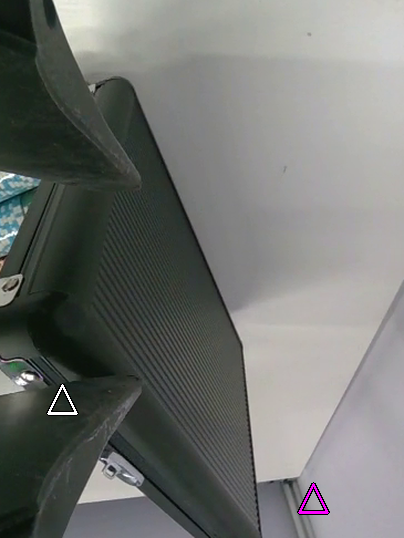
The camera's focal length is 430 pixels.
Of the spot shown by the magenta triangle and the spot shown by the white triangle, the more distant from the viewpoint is the spot shown by the magenta triangle.
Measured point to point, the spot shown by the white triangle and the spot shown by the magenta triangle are 833 millimeters apart.
